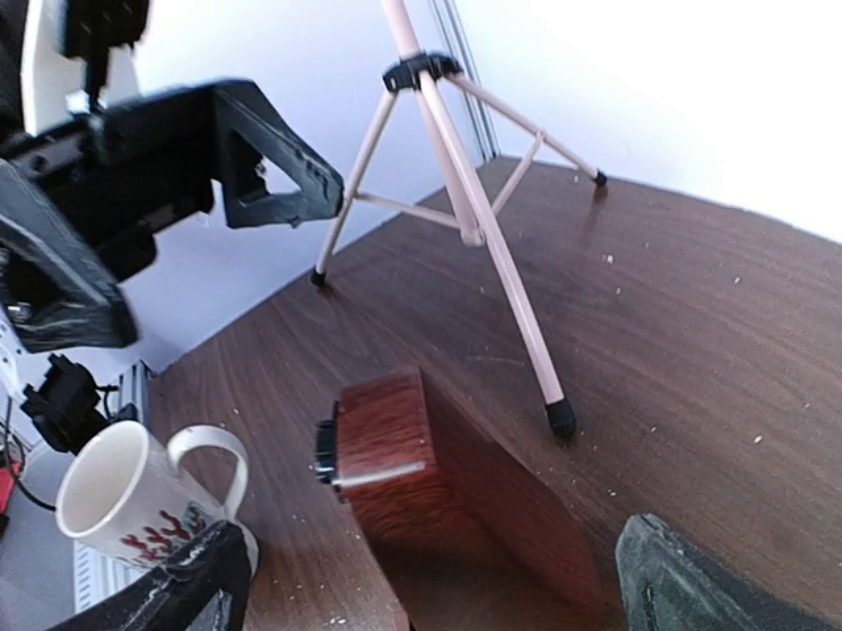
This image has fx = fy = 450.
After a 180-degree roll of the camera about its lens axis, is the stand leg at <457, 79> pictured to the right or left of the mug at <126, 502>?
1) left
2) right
1
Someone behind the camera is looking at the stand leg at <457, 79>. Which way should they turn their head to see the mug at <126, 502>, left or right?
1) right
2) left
2
